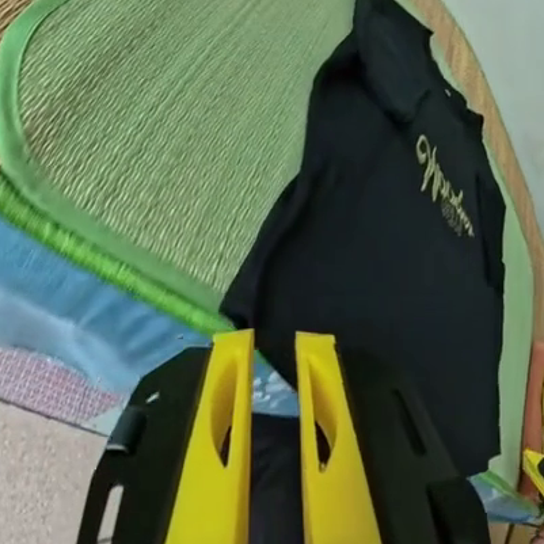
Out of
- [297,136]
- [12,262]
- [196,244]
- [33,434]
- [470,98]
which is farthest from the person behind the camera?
[470,98]

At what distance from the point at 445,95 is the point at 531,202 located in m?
0.869

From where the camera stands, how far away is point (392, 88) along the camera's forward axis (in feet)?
1.493

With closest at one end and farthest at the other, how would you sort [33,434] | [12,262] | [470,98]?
1. [12,262]
2. [33,434]
3. [470,98]

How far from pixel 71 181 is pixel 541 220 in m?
1.649

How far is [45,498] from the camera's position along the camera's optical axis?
1.893 ft

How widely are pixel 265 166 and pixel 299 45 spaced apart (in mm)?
174

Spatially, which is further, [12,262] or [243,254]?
[243,254]

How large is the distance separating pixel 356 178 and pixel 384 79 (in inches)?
6.90

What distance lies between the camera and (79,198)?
189 millimetres

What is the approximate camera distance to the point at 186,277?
0.747 ft

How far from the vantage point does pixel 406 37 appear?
53.0 cm

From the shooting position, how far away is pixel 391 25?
505mm

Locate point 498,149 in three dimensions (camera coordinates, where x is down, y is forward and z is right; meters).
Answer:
(-0.369, 0.955, 0.628)

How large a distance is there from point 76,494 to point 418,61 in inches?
39.36

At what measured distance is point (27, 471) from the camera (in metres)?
0.569

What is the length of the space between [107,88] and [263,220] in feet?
0.462

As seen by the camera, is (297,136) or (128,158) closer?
(128,158)

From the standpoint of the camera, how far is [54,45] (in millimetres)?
189

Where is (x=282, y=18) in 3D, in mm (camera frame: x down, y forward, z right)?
(-267, 359, 11)

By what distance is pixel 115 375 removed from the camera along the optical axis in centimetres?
32.6

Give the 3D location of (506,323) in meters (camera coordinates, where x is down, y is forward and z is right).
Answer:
(0.098, 0.780, 0.543)
